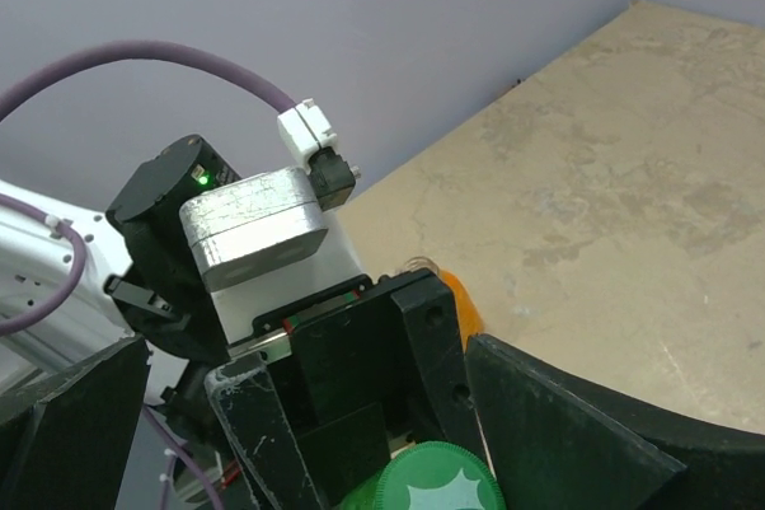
Operator question: is the green cap on the right of the gripper?
Yes
